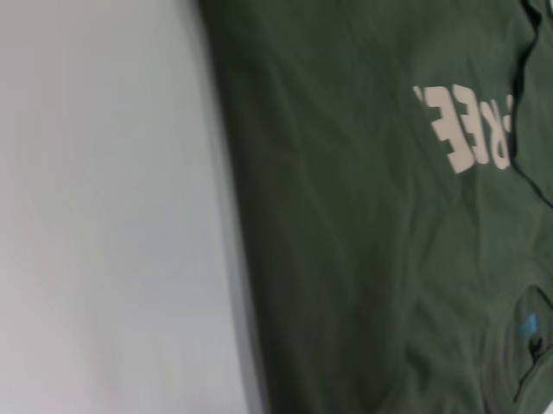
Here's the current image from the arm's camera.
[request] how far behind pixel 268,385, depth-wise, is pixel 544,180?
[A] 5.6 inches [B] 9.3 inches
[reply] [B]
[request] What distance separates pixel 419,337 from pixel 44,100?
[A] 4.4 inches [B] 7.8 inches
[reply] [B]
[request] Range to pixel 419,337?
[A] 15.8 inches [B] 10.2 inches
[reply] [B]
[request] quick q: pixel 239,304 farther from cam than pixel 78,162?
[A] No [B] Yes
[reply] [B]
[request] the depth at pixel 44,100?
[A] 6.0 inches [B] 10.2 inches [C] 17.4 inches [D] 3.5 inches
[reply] [A]
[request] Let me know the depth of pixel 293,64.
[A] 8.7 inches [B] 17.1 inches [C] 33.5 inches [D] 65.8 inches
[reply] [A]
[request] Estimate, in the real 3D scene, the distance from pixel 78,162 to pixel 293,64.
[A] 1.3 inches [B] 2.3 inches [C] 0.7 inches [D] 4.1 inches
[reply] [D]
